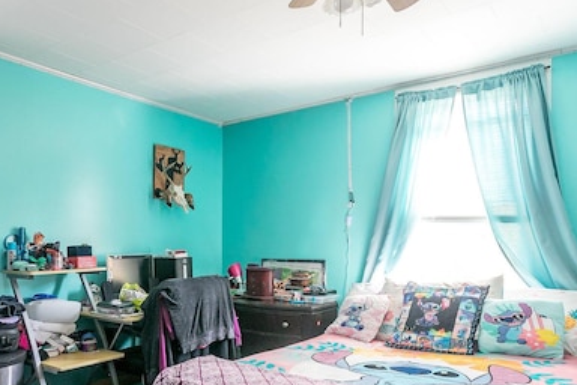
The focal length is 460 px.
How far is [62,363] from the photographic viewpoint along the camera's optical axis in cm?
247

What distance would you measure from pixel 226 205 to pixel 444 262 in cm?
208

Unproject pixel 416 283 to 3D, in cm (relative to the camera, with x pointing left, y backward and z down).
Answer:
(-81, -297, 59)

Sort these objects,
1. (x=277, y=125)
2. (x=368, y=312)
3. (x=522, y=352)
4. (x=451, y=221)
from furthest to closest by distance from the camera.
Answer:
(x=277, y=125) > (x=451, y=221) > (x=368, y=312) > (x=522, y=352)

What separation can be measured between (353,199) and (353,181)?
15cm

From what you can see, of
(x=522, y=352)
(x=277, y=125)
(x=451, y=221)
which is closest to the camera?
(x=522, y=352)

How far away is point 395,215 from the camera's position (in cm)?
348

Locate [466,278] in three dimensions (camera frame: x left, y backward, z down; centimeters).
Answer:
(-118, -318, 59)

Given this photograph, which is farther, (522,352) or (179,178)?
(179,178)

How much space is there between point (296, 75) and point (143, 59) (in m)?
1.07

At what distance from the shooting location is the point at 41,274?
259 centimetres

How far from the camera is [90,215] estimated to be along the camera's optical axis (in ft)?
10.6

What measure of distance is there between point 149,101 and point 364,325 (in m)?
2.45

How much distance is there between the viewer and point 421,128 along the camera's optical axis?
3.51 metres

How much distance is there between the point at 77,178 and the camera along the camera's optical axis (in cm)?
317

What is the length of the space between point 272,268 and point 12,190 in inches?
85.0

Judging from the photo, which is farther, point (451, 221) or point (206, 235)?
point (206, 235)

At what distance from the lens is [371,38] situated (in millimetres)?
2836

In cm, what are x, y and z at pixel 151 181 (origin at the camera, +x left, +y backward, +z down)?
(115, -373, -9)

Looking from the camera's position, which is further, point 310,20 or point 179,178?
point 179,178

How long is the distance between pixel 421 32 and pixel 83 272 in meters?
2.59

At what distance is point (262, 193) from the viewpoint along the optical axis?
14.0 feet

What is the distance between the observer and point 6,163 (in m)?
2.76
